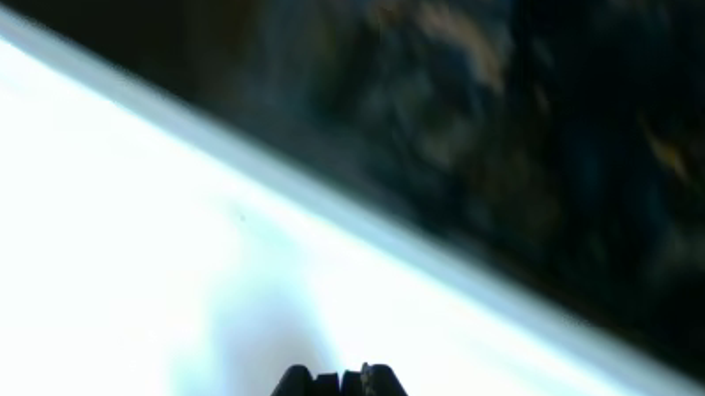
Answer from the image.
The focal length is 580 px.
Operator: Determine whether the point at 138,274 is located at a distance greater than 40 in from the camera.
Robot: Nope.
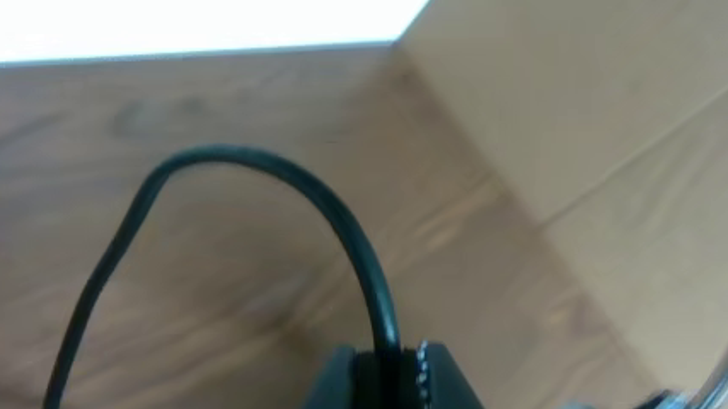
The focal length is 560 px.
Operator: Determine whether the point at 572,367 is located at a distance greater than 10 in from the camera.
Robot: Yep.
